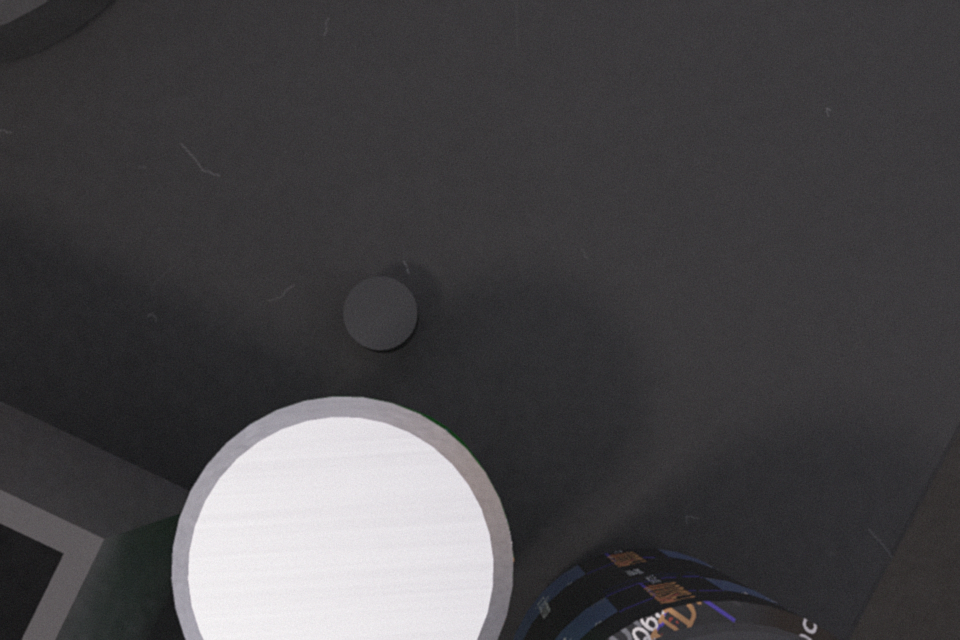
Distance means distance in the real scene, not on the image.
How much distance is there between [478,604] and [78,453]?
141 millimetres

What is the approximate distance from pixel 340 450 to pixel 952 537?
97.8cm

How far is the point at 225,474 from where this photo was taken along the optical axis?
0.859ft

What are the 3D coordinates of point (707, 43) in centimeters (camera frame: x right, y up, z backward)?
(6.6, 8.0, -39.5)

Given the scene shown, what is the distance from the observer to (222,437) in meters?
0.38

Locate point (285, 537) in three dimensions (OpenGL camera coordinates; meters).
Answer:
(-0.037, -0.041, -0.261)

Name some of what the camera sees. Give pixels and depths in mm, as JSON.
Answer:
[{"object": "can", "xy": [343, 531], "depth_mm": 262}]

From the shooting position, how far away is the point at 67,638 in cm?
27.2

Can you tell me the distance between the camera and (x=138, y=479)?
0.36m

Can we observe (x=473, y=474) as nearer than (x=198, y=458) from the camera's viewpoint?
Yes

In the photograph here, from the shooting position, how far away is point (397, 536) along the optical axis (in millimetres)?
262

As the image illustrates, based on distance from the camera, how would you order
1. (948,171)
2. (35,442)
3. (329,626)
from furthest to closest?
(948,171), (35,442), (329,626)

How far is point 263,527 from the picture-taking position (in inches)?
10.29

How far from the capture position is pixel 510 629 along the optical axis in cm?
38.1

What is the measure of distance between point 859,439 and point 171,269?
200 millimetres

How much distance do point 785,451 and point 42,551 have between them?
20.9 centimetres

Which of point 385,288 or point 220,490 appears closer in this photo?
point 220,490

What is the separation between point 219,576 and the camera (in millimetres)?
260
